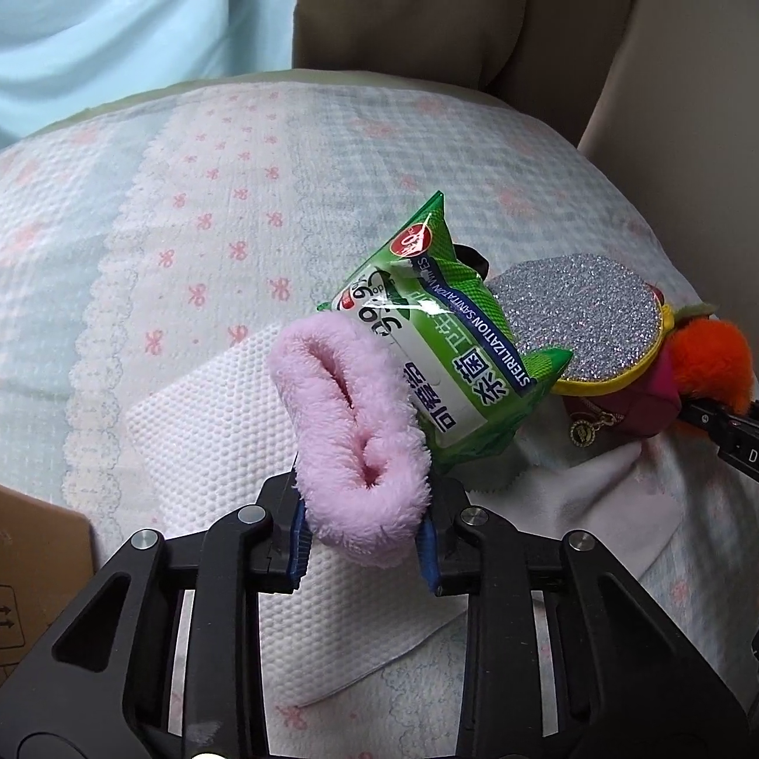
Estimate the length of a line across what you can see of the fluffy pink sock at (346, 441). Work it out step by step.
Real size: about 3.2 cm
Endpoints: (298, 454), (417, 424)
Size in the image = sqrt((417 - 298)^2 + (454 - 424)^2) = 123 px
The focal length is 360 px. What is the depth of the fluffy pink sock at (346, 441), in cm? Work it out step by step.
Distance = focal length * real size / size in the image = 360 * 3.2 / 123 = 9.4 cm
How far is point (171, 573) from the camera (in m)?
0.061
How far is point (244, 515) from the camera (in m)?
0.076
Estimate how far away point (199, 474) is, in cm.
13.7
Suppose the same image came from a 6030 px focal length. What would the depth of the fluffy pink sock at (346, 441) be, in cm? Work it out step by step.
Distance = focal length * real size / size in the image = 6030 * 3.2 / 123 = 156.9 cm
